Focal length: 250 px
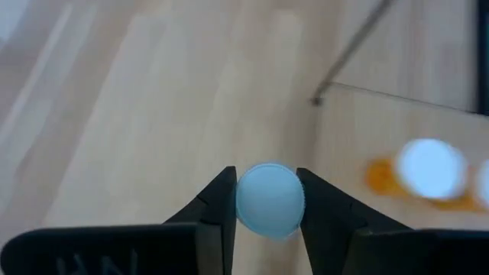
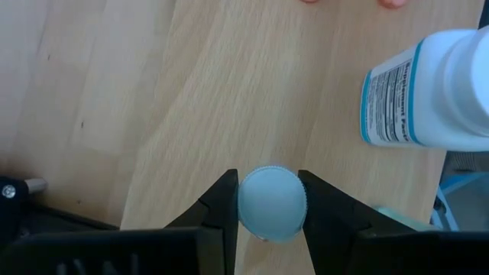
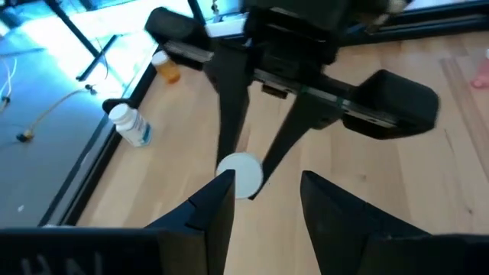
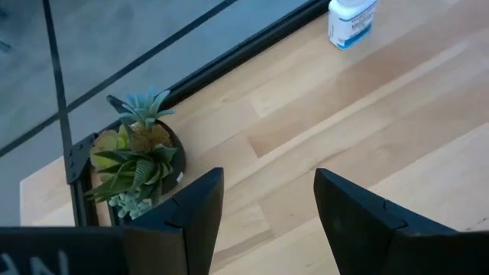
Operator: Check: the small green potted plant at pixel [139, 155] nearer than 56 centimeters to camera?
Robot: Yes
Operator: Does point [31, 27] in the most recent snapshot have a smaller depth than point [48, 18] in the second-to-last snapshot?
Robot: Yes
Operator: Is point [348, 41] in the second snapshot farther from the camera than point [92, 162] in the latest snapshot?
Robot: No
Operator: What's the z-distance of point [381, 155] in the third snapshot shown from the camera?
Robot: 36.7 centimeters
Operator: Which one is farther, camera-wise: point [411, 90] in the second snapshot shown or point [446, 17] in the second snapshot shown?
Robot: Point [446, 17] in the second snapshot shown
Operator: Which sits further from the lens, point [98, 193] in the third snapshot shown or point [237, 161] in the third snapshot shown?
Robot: Point [98, 193] in the third snapshot shown
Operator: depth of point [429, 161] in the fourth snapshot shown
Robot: 26.2 centimeters
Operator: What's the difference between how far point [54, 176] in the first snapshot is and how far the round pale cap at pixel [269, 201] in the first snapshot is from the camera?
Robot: 18.9 centimeters
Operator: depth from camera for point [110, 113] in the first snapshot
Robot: 30.2 centimeters
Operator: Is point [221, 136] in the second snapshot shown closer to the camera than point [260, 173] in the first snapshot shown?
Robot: No
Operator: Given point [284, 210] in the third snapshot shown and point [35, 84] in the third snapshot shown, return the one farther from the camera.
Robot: Point [35, 84] in the third snapshot shown
